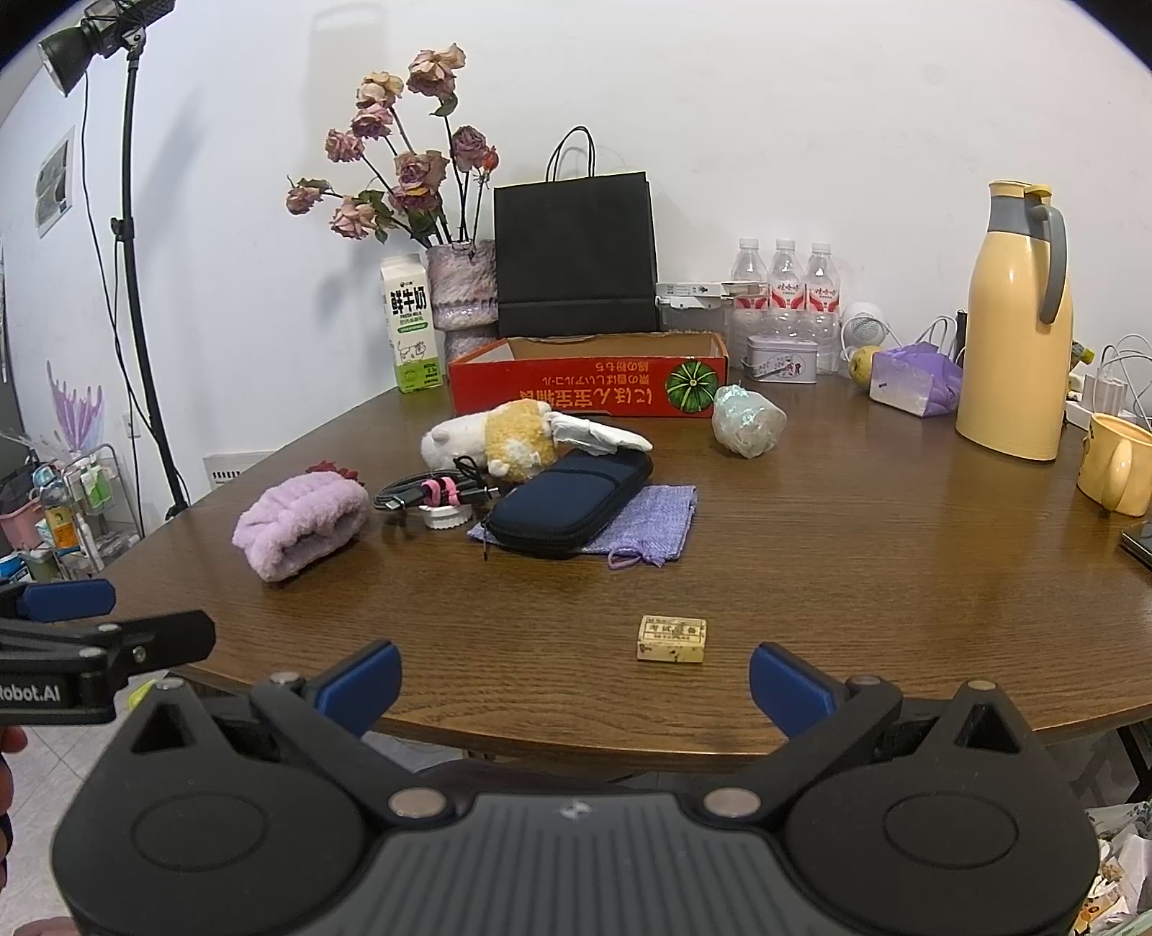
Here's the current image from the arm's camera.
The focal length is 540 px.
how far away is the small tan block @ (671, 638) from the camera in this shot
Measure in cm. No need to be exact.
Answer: 24 cm
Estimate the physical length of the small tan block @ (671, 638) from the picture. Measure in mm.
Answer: 31 mm
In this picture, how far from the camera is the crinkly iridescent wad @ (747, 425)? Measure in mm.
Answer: 440 mm
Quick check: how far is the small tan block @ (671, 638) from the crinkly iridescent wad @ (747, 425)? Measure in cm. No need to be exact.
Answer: 27 cm
